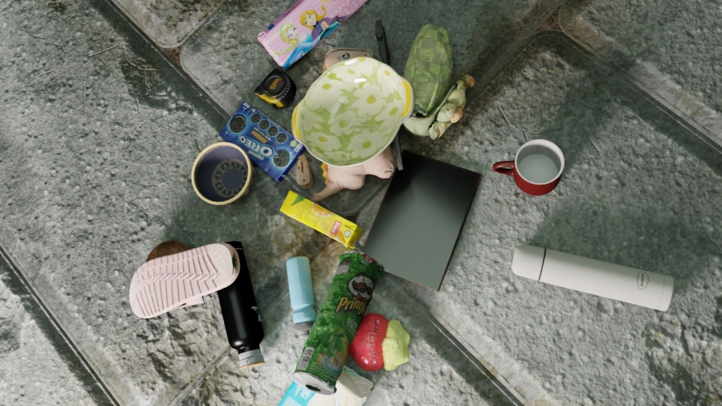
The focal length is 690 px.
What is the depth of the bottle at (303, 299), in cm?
116.9
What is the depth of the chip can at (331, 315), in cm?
108.8
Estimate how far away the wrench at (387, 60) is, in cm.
120.3
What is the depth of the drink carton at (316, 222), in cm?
118.2
